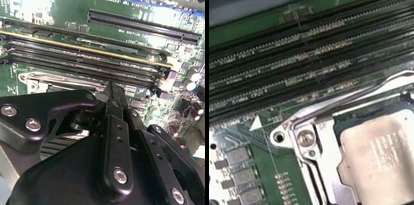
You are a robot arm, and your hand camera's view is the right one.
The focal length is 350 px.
camera range to the point at column 250, row 15: 184 mm.
depth reading for the point at column 307, row 180: 170 mm.
the green board at column 257, row 204 camera distance: 171 mm.
lens-to-point at column 240, row 46 distance: 180 mm.
camera range to the metal-framed socket at column 310, row 143: 172 mm.
viewer distance to the point at column 335, row 165: 170 mm.
